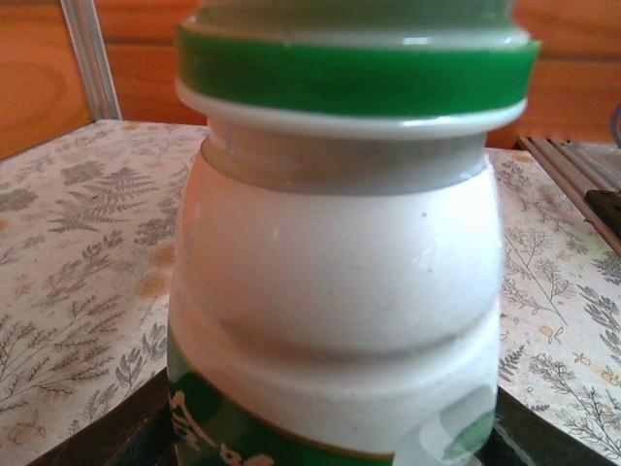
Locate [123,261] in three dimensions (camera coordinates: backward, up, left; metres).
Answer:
(-0.315, -0.025, 0.157)

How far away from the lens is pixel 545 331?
25.7 cm

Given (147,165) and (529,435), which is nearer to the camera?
(529,435)

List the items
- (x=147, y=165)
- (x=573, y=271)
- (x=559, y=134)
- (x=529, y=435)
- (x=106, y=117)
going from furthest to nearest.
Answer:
(x=106, y=117), (x=559, y=134), (x=147, y=165), (x=573, y=271), (x=529, y=435)

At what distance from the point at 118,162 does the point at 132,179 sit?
2.53 inches

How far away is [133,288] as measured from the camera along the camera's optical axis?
0.286 meters

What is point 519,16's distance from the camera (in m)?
0.525

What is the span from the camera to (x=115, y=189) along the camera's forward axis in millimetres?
427

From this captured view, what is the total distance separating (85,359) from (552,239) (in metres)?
0.395

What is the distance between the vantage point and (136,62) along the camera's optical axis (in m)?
0.655

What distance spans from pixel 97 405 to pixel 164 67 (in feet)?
1.969

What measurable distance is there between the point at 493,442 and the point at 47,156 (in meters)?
0.606

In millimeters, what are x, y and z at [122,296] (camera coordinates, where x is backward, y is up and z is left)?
(-279, -48, 140)

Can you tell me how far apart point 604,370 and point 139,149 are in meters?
0.561

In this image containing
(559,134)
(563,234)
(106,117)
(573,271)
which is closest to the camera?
(573,271)

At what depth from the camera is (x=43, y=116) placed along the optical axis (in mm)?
598

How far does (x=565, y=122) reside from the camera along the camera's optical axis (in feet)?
1.932

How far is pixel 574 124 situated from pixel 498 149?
0.472 ft

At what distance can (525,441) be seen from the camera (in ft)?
0.197

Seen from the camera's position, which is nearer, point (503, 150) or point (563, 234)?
point (563, 234)

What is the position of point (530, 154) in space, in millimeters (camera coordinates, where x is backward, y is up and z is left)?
(-549, 113, -320)

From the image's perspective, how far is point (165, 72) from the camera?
2.143ft

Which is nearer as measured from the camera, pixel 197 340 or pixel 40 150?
pixel 197 340
